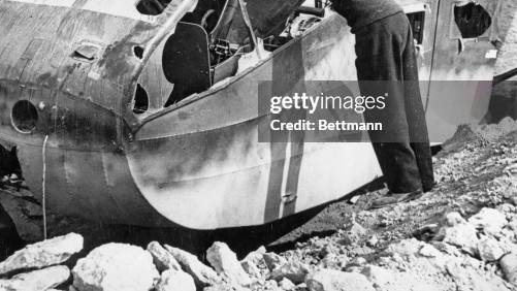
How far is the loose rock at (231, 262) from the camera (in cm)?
551.2
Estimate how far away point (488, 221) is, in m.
5.637
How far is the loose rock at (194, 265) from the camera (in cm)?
534.0
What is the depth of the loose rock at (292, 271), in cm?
539.1
